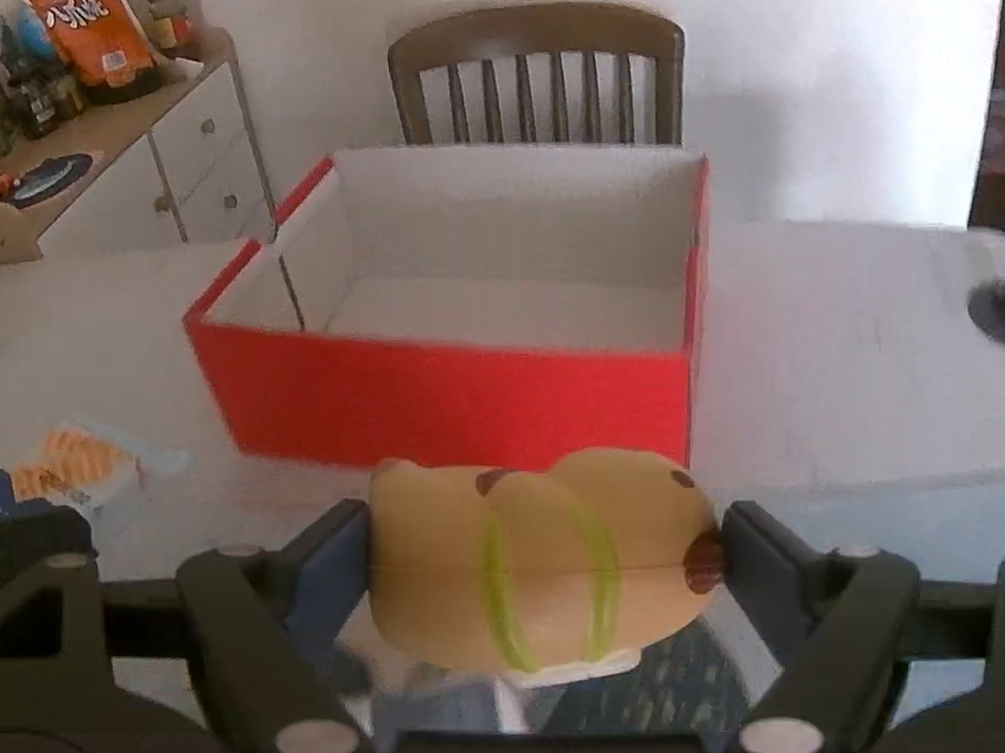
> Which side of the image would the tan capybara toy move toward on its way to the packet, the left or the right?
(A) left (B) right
(A)
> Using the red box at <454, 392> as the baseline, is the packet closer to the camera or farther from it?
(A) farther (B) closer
(B)
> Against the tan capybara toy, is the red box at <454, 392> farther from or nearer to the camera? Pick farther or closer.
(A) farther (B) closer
(A)
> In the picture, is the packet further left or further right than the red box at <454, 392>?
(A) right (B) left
(B)
